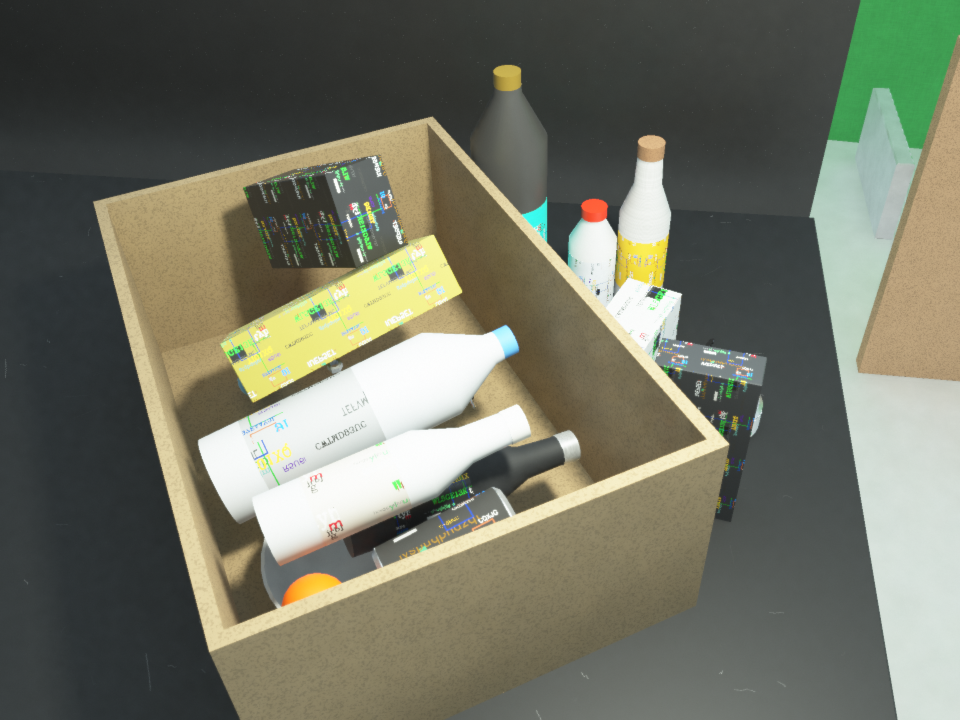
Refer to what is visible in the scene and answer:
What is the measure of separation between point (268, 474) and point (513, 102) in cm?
47.6

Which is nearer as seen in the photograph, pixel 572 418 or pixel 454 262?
pixel 572 418

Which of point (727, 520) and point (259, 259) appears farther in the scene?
point (259, 259)

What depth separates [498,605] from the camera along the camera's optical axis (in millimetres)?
701

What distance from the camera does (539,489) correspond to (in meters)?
0.95

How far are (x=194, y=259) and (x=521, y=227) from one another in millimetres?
408

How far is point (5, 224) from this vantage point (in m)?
1.38

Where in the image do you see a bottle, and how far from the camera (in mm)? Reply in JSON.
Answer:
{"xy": [594, 250], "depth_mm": 1083}

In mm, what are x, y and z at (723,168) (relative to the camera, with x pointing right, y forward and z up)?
(363, 1367, 286)

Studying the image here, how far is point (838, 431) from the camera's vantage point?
39.34 inches

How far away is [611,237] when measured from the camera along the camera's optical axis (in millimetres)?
1089

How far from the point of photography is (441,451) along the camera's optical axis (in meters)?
0.75

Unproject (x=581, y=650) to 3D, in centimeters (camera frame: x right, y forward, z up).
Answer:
(8.9, 80.5, -25.5)

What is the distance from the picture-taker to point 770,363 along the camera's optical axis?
1.08 meters

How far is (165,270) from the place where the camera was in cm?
107.2

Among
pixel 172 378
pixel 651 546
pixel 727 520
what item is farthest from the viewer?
pixel 172 378

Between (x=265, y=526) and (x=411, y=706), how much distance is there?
0.19 meters

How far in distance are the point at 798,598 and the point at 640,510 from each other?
0.813 ft
